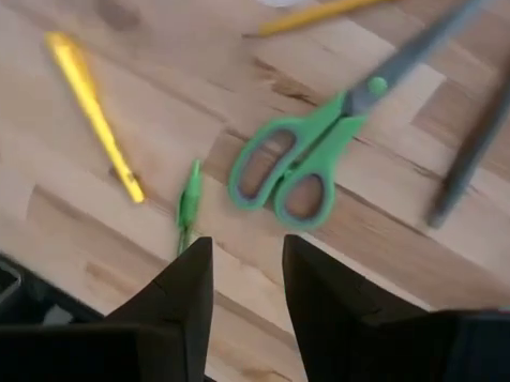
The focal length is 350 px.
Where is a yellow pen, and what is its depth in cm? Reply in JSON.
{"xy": [312, 17], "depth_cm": 20.6}
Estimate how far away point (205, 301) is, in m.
0.080
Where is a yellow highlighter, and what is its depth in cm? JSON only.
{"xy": [64, 49], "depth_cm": 24.1}
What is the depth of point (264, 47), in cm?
21.9
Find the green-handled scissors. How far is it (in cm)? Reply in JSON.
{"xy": [325, 131], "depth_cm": 22.2}
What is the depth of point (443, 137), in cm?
21.4
